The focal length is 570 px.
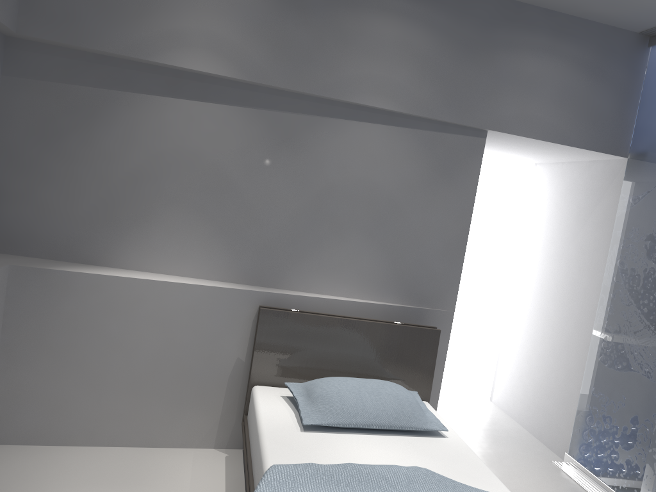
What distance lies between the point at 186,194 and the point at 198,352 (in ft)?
2.79

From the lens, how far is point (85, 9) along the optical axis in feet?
9.21

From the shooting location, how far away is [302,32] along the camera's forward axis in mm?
3042

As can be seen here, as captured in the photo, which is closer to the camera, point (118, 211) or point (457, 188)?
point (118, 211)

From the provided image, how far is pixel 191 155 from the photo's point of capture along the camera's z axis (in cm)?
308

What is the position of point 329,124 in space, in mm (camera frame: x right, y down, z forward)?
(9, -682, 3192)

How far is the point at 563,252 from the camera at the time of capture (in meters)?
4.07

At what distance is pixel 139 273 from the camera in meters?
3.04

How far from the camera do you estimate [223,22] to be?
2.95 metres

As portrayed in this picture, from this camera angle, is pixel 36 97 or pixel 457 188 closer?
pixel 36 97

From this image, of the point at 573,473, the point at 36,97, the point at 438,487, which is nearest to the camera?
the point at 438,487

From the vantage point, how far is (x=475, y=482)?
2.29 m

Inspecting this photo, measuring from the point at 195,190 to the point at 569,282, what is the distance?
8.58 feet

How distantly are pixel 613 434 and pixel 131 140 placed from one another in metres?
3.19

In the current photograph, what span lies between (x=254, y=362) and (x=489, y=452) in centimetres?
173

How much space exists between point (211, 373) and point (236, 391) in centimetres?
17

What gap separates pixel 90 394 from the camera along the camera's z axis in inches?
114

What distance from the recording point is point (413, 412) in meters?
2.71

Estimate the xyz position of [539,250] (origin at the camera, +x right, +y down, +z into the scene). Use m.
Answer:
(1.63, 0.04, 4.37)

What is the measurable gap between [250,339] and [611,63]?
2711 mm

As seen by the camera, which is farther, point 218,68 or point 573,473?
point 573,473

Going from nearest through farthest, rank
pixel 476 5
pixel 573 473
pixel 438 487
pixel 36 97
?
pixel 438 487 < pixel 36 97 < pixel 476 5 < pixel 573 473

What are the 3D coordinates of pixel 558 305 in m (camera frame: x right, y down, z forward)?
(1.64, 0.42, 4.04)
